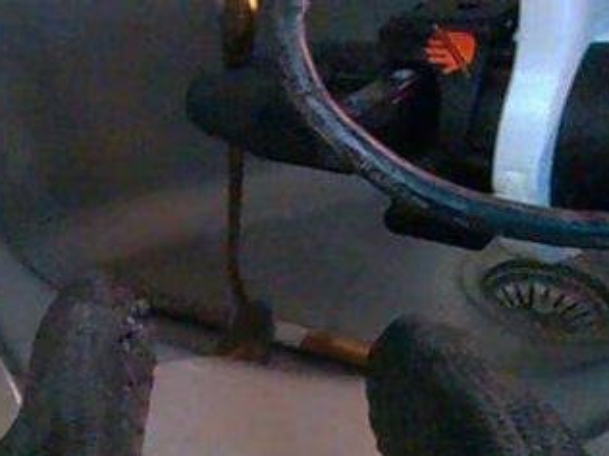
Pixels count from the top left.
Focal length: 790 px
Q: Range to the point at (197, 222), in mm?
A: I'd estimate 495 mm.
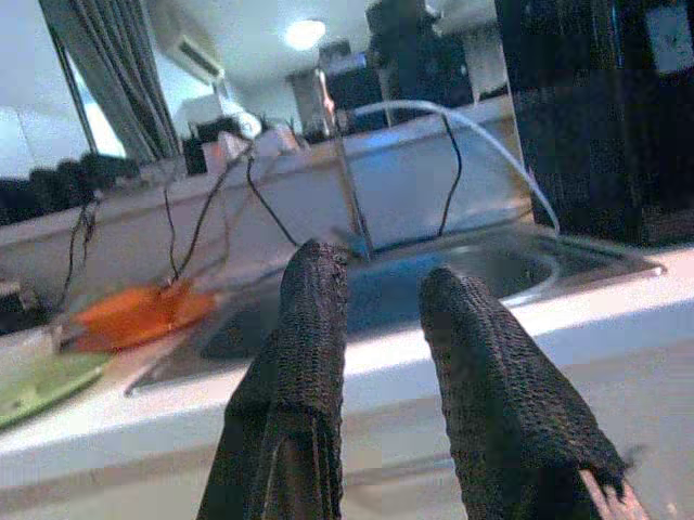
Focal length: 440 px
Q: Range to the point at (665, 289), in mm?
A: I'd estimate 356 mm.
